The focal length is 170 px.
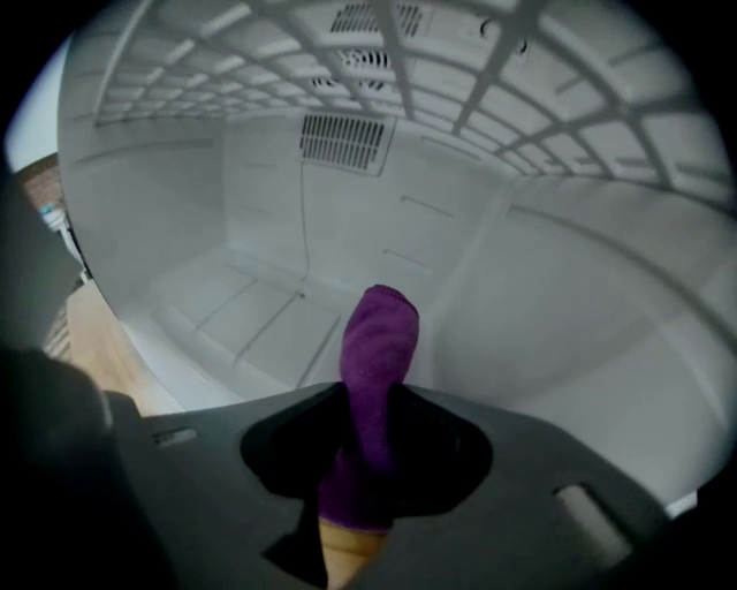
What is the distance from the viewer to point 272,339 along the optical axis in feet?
0.518

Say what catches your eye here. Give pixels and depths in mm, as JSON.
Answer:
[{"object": "purple cloth", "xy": [378, 334], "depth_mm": 111}]

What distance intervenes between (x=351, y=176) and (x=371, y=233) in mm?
62

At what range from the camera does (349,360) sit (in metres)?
0.108

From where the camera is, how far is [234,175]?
0.172 metres

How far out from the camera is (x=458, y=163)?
4.94 inches

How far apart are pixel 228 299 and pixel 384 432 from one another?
0.690ft

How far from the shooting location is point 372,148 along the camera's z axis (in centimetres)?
13.7

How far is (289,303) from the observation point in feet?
0.628

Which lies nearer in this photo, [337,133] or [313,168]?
[337,133]

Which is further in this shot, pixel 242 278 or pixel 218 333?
pixel 242 278

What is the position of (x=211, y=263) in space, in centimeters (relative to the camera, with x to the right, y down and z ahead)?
(-23.1, -4.4, 20.0)

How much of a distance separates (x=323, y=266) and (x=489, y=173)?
0.677 feet

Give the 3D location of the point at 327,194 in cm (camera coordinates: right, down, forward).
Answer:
(-4.6, -10.6, 16.9)

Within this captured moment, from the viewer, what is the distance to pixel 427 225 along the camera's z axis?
0.533 feet

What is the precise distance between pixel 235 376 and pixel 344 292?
0.494 feet

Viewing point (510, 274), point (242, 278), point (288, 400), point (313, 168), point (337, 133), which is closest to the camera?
point (288, 400)

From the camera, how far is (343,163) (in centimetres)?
14.9
